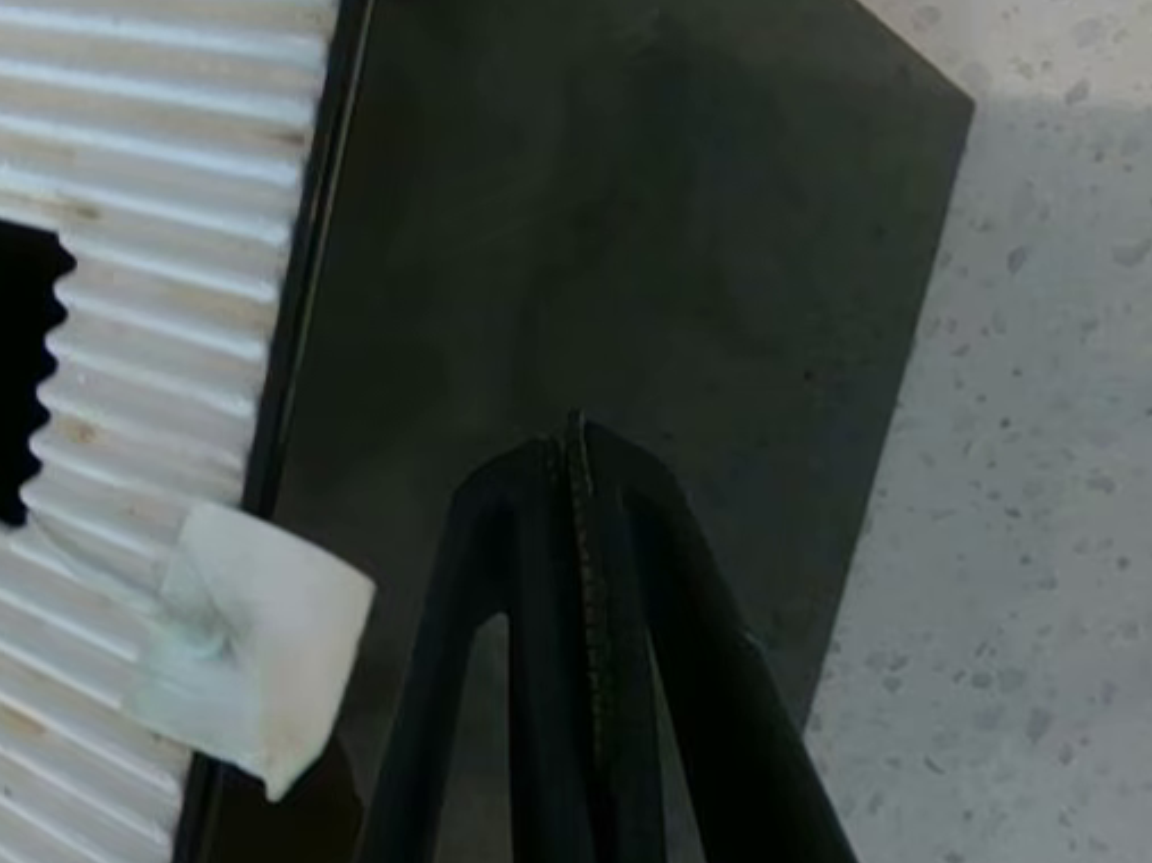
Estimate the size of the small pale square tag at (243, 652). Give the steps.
Real size ≈ 2.1 cm
Endpoints: (199, 753), (295, 537)
Size in pixels = √((295 − 199)² + (753 − 537)²) = 236 px
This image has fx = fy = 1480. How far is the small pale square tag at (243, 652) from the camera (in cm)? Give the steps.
Distance from the camera = focal length × real size ÷ size in pixels = 1480 × 2.1 ÷ 236 = 13.2 cm
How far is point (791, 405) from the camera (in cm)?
21.2
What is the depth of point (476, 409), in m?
0.15
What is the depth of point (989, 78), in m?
0.24
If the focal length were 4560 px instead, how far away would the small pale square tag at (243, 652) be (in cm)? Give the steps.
Distance from the camera = focal length × real size ÷ size in pixels = 4560 × 2.1 ÷ 236 = 40.6 cm
